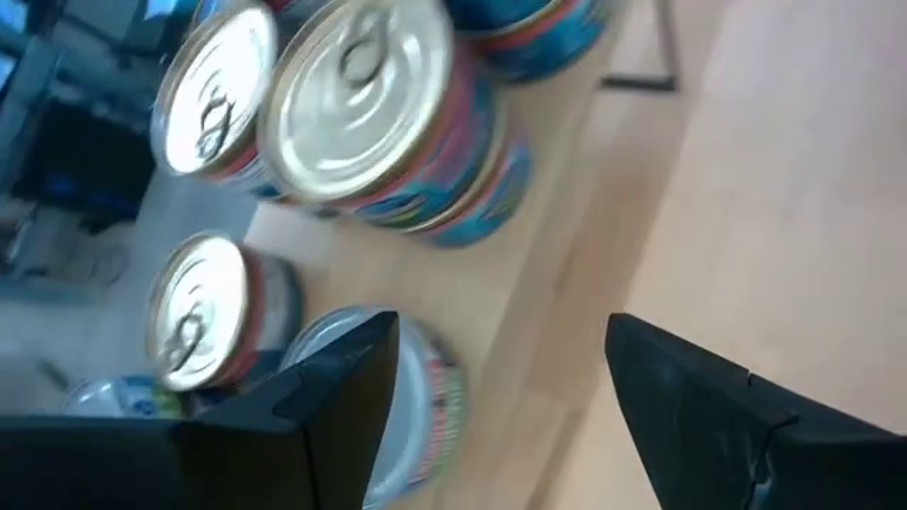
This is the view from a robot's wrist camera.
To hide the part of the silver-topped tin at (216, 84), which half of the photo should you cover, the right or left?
left

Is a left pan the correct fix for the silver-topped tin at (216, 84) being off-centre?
yes

